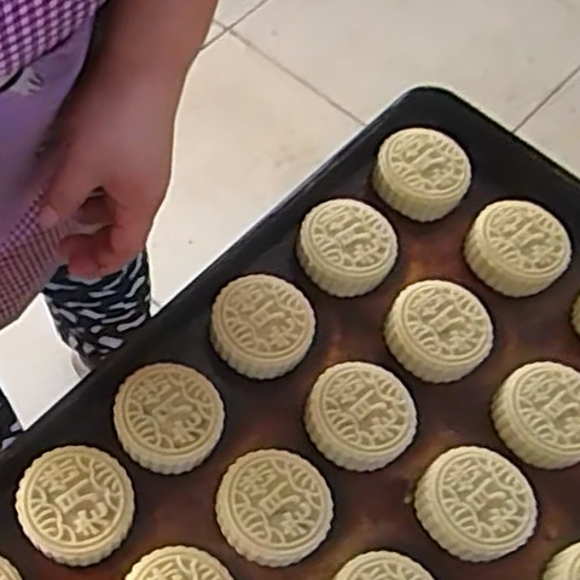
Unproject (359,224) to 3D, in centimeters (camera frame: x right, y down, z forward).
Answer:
(4.7, -4.4, 59.2)

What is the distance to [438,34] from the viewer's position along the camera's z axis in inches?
74.06

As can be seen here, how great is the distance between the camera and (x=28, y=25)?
27.5 centimetres

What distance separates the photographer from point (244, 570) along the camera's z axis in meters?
0.471

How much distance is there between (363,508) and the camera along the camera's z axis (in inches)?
19.89

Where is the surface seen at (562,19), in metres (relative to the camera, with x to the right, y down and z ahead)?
(0.559, -0.552, 1.865)

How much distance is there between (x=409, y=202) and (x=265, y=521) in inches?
11.16

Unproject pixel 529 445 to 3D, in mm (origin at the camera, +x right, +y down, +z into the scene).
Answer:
(158, 108, 536)

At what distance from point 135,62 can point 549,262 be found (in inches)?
13.38

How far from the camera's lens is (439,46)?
1.863m

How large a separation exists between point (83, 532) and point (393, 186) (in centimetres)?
35.6

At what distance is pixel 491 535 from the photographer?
1.597 feet

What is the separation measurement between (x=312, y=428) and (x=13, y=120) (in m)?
0.266

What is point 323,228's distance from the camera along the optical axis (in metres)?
0.586

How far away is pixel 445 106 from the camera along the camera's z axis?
2.150 feet

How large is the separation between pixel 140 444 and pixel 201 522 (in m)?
0.066

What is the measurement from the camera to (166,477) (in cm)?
48.4
